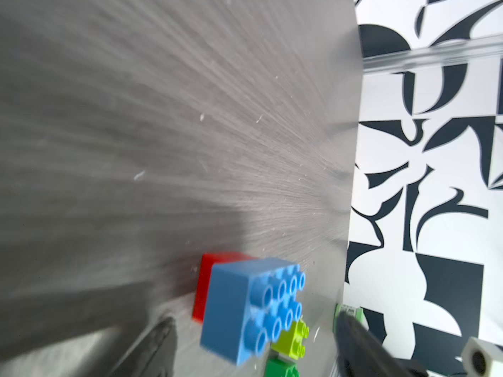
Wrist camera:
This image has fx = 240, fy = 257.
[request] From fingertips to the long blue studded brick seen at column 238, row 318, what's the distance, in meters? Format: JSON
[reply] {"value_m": 0.011}
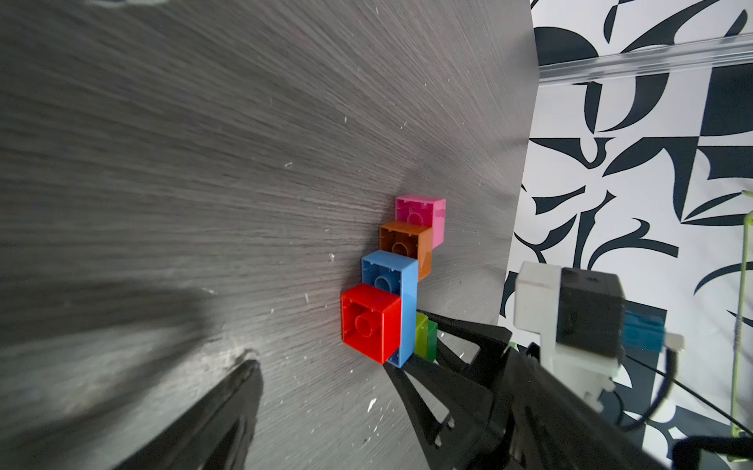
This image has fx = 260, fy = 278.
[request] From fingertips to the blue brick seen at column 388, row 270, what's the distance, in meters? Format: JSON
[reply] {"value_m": 0.066}
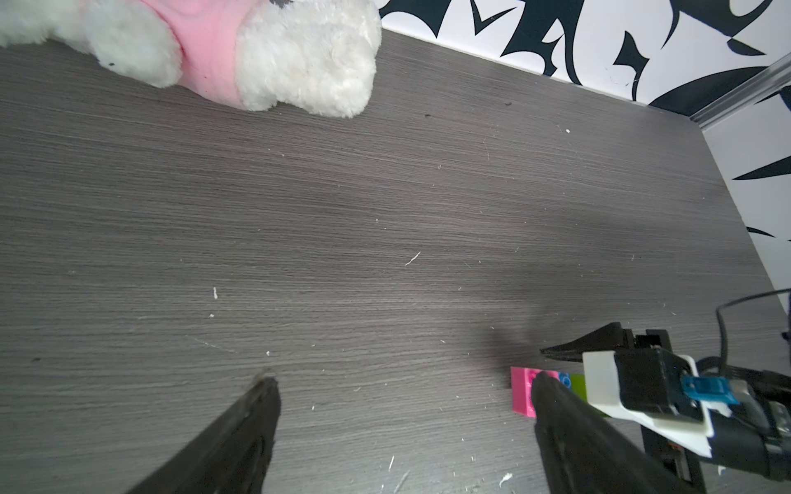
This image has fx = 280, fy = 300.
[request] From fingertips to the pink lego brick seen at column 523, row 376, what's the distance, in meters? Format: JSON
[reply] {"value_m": 0.223}
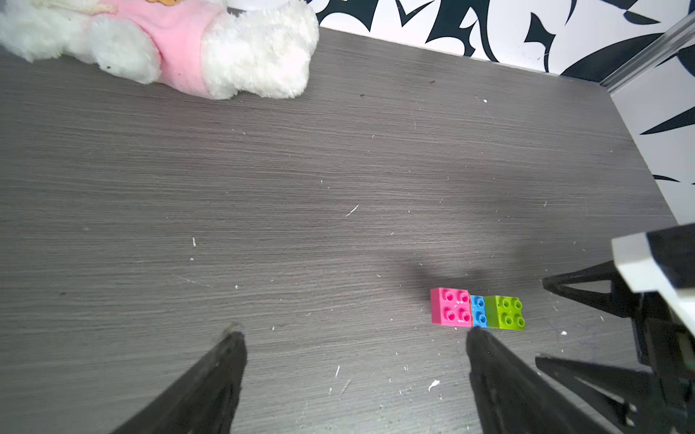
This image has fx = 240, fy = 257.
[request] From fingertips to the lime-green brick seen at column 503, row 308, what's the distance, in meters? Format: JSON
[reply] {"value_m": 0.240}
